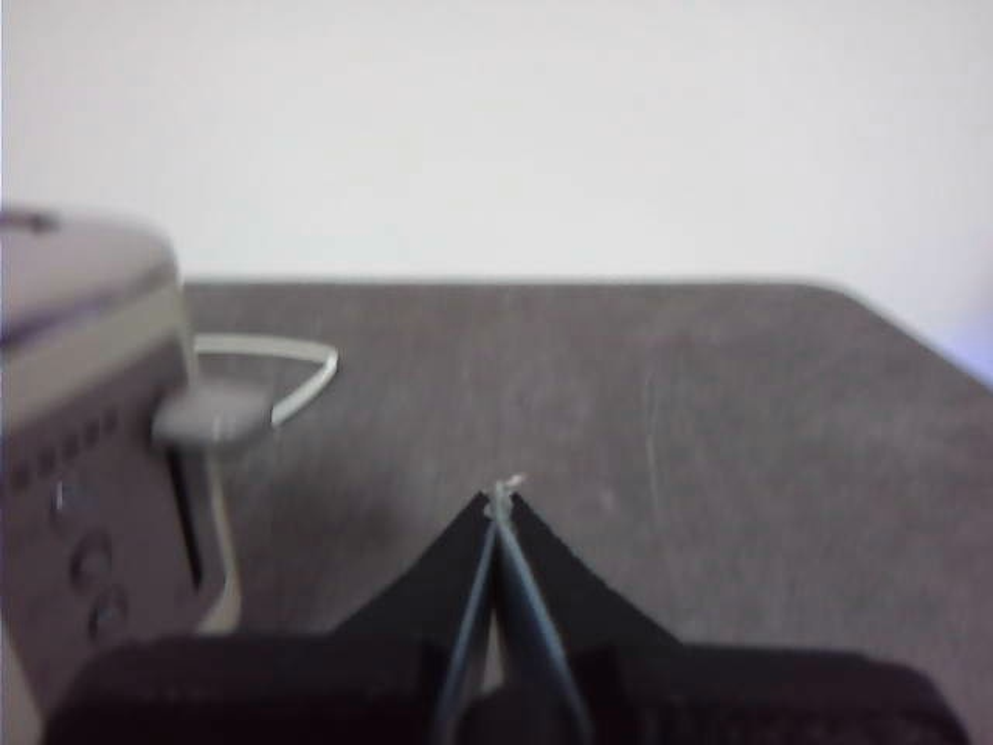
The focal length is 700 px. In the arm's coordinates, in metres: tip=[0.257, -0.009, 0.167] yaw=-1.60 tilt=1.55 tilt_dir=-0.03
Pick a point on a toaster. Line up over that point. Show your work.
Toaster: pixel (84, 450)
Where the gripper would land: below the picture
Error right in the picture ≈ -0.112 m
Error up in the picture ≈ 0.051 m
Picture right, in the arm's axes = (cos(yaw), sin(yaw)) = (cos(-1.60), sin(-1.60)) = (-0.029, -1.000)
Picture up, in the arm's axes = (-sin(yaw), cos(yaw)) = (1.000, -0.029)
Move = error right × picture right + error up × picture up = -0.112 × (-0.029, -1.000) + 0.051 × (1.000, -0.029) = (0.054, 0.111) m
Goal = tip + move = (0.257, -0.009) + (0.054, 0.111) = (0.311, 0.102) m
Distance to move = √(0.054² + 0.111²) = 0.123 m
Lined up before the move (within 0.02 m)? 0.123 ≥ 0.02, so no
